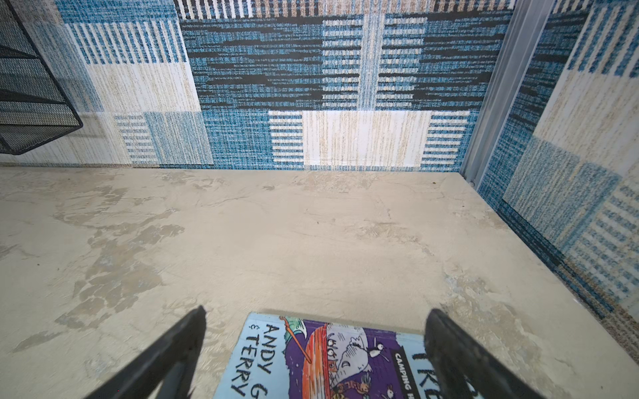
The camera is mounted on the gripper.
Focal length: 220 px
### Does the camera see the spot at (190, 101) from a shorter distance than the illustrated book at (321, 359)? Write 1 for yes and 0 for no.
0

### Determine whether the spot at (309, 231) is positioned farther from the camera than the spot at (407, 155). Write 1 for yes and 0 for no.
0

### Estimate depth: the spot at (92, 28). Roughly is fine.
41 cm or so.

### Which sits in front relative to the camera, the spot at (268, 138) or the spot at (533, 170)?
Going with the spot at (533, 170).

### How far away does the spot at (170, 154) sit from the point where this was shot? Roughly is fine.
Somewhere near 52 cm.

